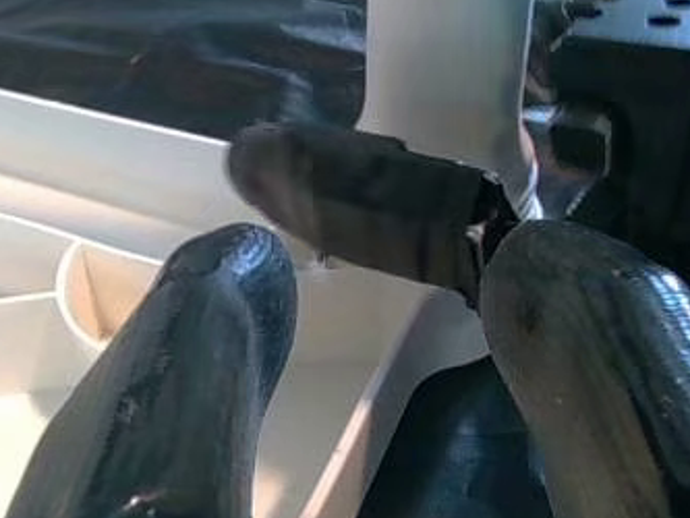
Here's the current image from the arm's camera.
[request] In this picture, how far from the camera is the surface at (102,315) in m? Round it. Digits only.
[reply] 0.20
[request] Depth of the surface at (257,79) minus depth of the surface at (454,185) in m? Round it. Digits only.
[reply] 0.17
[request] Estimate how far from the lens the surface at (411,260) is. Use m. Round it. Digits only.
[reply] 0.15
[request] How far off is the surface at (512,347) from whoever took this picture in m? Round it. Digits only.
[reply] 0.09
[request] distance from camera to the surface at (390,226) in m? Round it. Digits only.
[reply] 0.15
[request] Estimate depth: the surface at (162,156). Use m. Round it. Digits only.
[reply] 0.24
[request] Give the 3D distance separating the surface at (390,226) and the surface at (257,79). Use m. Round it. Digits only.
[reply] 0.18
